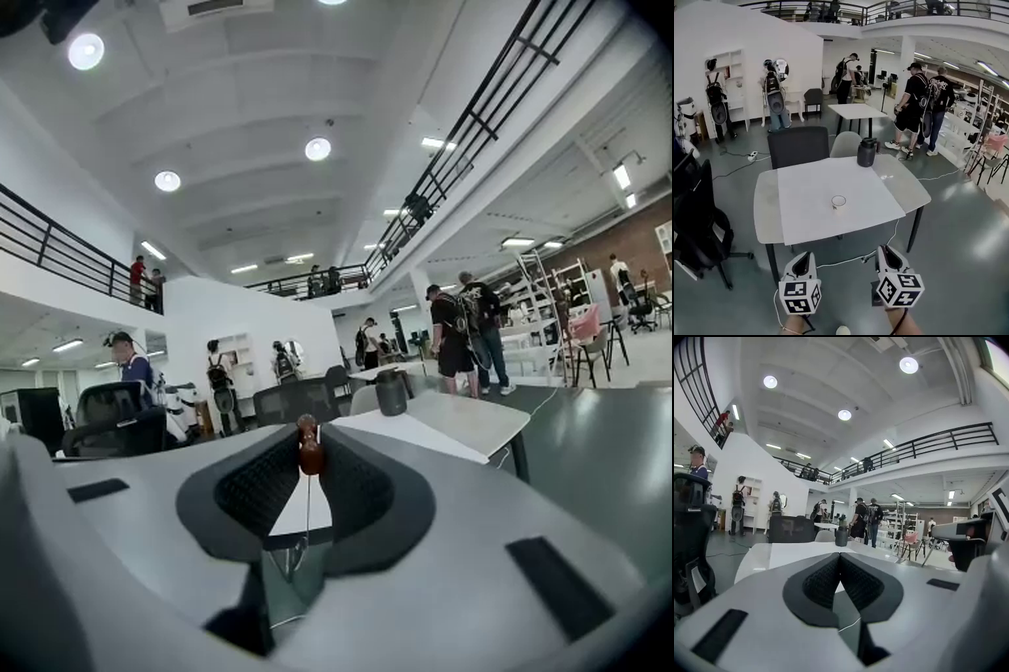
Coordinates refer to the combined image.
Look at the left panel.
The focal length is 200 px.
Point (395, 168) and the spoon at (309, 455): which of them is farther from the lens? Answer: Point (395, 168)
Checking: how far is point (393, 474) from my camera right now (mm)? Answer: ~59 mm
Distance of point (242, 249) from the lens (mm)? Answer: ~5806 mm
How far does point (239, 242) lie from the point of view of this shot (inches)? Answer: ~221.1 in
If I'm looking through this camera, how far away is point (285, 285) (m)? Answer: ~5.424 m
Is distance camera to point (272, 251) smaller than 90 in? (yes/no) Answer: No
